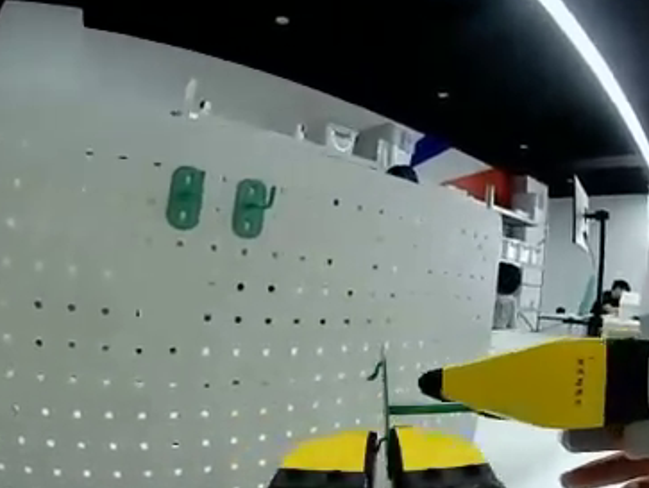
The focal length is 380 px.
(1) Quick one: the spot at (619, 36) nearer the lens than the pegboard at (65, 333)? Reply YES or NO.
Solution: NO
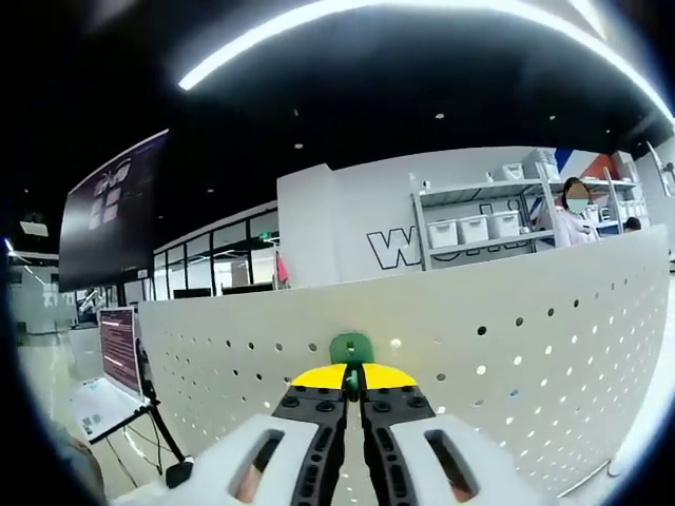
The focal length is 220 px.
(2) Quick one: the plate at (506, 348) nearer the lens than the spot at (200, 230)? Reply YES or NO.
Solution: YES
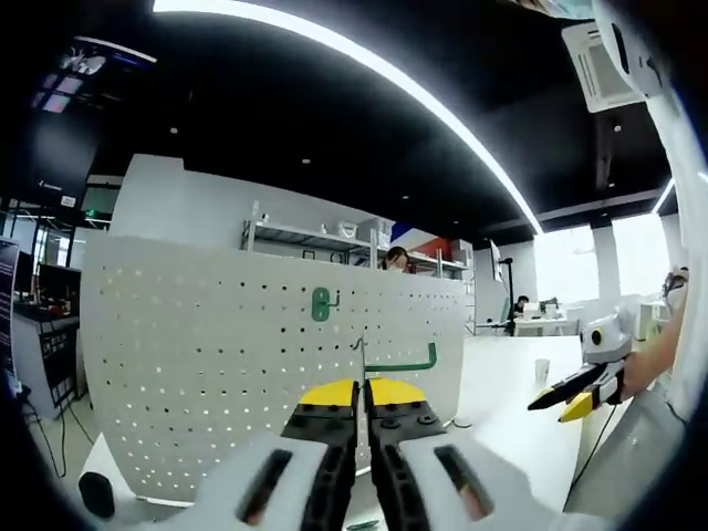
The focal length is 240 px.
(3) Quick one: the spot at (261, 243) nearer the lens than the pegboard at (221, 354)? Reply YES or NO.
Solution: NO
